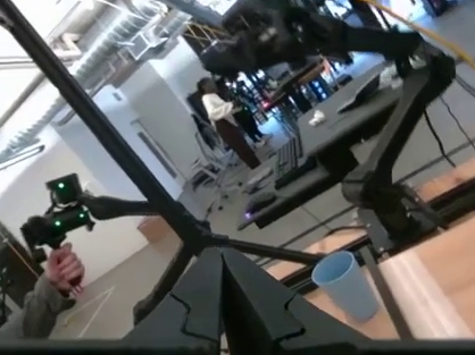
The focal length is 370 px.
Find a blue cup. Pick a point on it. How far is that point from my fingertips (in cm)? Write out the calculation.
Where the fingertips would meet: pixel (225, 261), depth ≈ 10.9 cm
Blue cup: pixel (336, 284), depth ≈ 59.0 cm
Forward = object depth − fingertip depth = 59.0 − 10.9 = 48.1 cm
Right of the fingertips ≈ 22.7 cm
Down from the fingertips ≈ 12.0 cm
Total distance = √(forward² + right² + down²) = √(48.1² + 22.7² + 12.0²) = 54.5 cm
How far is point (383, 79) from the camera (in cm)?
110.8
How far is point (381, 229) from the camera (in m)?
0.76
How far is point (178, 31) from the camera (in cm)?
494.2
